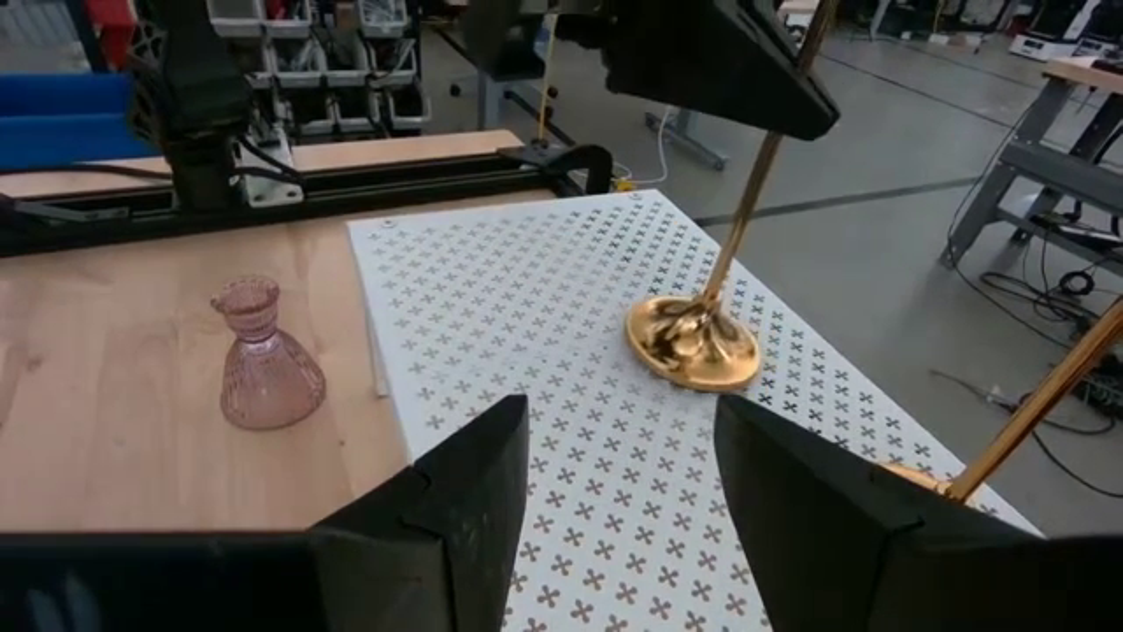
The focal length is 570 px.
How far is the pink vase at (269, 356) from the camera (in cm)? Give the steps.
Physical size ≈ 10.0 cm
Edge pixels: (262, 279), (276, 427)
Size in the image = √((276 - 262)² + (427 - 279)²) = 149 px
Distance from the camera = focal length × physical size / size in the image = 570 × 10.0 / 149 = 38.3 cm
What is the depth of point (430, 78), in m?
3.44
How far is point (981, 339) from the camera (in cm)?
199.7
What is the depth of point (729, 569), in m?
0.19
